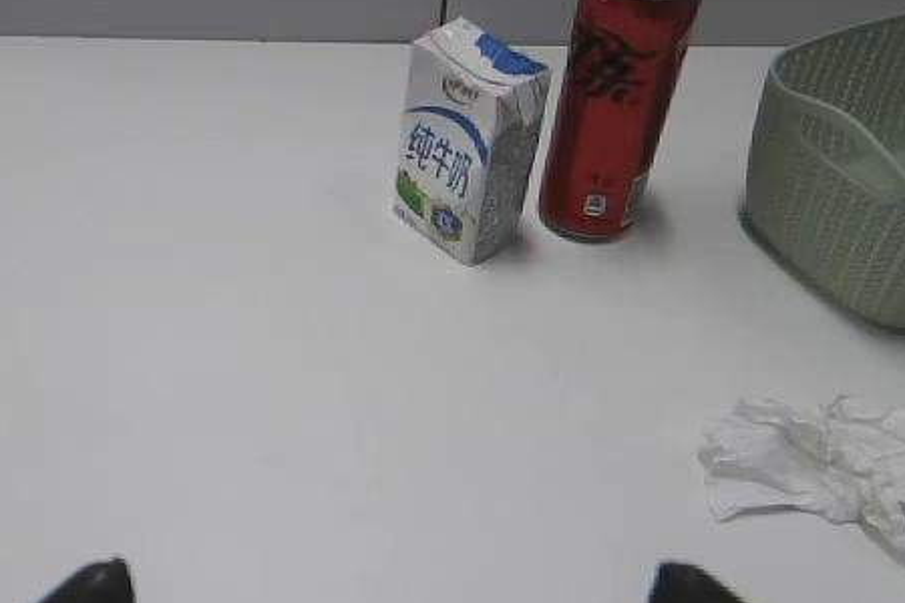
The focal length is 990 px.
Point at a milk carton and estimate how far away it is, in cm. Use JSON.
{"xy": [475, 93], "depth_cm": 44.8}
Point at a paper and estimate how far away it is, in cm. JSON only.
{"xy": [851, 459], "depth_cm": 42.4}
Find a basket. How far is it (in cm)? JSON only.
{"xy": [877, 173], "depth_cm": 44.6}
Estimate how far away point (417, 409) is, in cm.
44.5
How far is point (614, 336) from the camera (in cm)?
48.5
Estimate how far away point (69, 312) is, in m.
0.48
